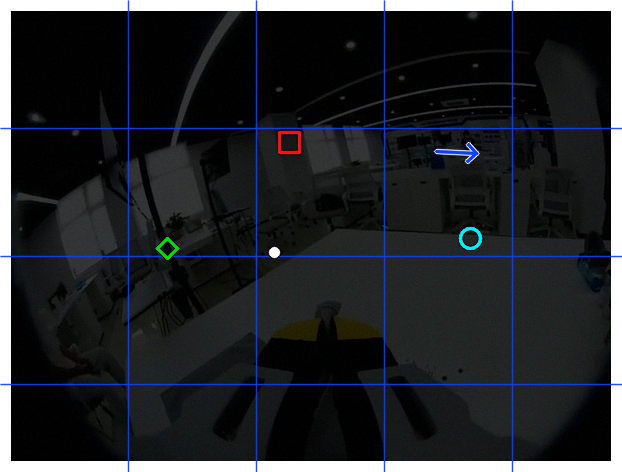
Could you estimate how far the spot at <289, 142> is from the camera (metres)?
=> 4.27 meters.
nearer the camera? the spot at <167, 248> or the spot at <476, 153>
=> The spot at <167, 248>.
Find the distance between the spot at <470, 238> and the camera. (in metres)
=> 0.60 meters.
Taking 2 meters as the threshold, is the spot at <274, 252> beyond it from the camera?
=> Yes.
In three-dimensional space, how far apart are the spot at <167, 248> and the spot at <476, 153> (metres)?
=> 3.45 meters.
